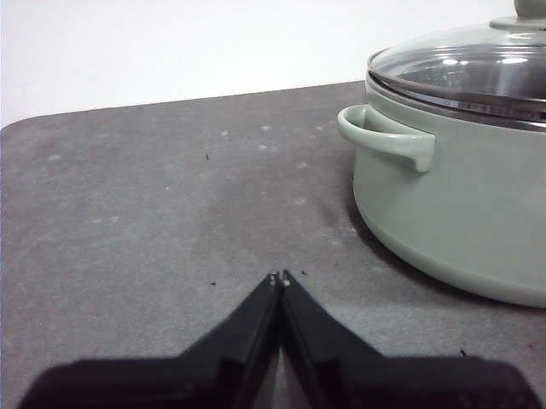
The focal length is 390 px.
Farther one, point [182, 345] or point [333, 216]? Point [333, 216].
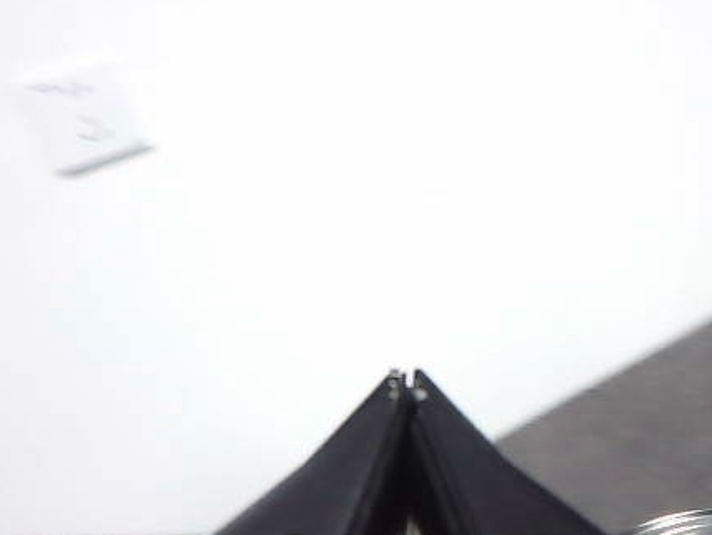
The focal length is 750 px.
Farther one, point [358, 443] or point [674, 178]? Point [674, 178].
